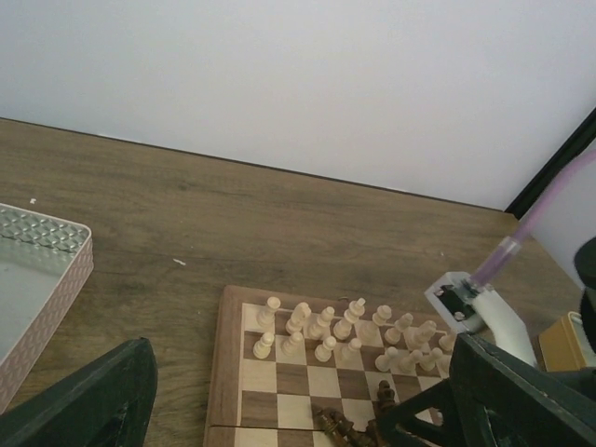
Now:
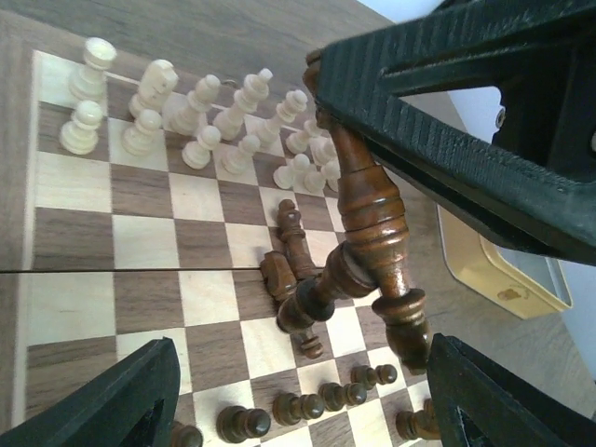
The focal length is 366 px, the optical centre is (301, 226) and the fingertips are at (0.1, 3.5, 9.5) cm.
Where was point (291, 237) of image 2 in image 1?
[387, 409]
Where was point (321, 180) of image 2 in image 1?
[412, 364]
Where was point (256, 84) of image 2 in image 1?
[355, 308]
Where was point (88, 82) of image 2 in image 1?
[266, 317]
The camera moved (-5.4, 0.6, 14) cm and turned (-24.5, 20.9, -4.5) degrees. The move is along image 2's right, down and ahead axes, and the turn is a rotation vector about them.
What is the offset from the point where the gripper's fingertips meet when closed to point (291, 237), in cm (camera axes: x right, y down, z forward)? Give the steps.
Match in image 1: (387, 409)
Lens distortion: small
With the camera's turn undone = (387, 409) rotated by (24.5, -20.9, 4.5) degrees = (241, 237)
Parallax in x = 241 - 291 = -50 px
Pixels from centre = 241 - 301 = -60 px
Depth = (focal length * move right - pixels from centre * move ahead) / parallax = (366 * (-5.4) - (-60) * 14) / (-50) = (-1976.4 - (-840)) / (-50) = -1136.4 / (-50) = 22.7 cm
Right of the camera = (x - centre x) * depth / focal length = (291 - 301) * 22.7 / 366 = -0.6 cm
Down from the camera = (y - centre y) * depth / focal length = (237 - 226) * 22.7 / 366 = 0.7 cm
From the fingertips = (right, down, depth) - fingertips = (-0.6, 0.7, 22.7) - (0.1, 3.5, 9.5) = (-0.7, -2.8, 13.2) cm
If I closed now, would that point be between the fingertips? no
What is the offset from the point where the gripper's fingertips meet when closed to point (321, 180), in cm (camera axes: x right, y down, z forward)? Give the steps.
Match in image 1: (412, 364)
Lens distortion: small
With the camera's turn undone = (412, 364) rotated by (24.5, -20.9, 4.5) degrees = (267, 200)
Parallax in x = 267 - 321 = -54 px
Pixels from centre = 267 - 301 = -34 px
Depth = (focal length * move right - pixels from centre * move ahead) / parallax = (366 * (-5.4) - (-34) * 14) / (-54) = (-1976.4 - (-476)) / (-54) = -1500.4 / (-54) = 27.8 cm
Right of the camera = (x - centre x) * depth / focal length = (321 - 301) * 27.8 / 366 = 1.5 cm
Down from the camera = (y - centre y) * depth / focal length = (180 - 226) * 27.8 / 366 = -3.5 cm
From the fingertips = (right, down, depth) - fingertips = (1.5, -3.5, 27.8) - (0.1, 3.5, 9.5) = (1.4, -7.0, 18.3) cm
If I closed now, would that point be between the fingertips? no
